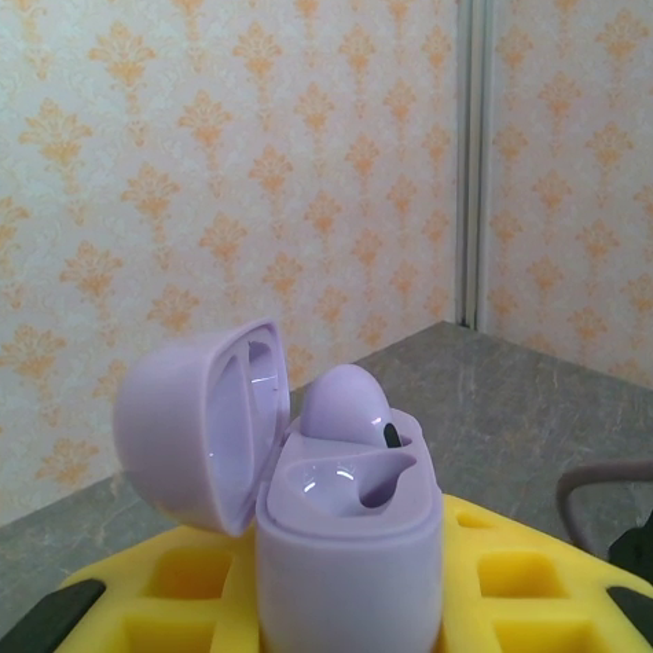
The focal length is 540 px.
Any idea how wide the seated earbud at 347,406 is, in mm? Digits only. 12
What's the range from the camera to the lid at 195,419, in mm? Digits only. 54
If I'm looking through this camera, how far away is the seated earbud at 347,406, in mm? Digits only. 75
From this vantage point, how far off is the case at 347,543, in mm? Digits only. 51
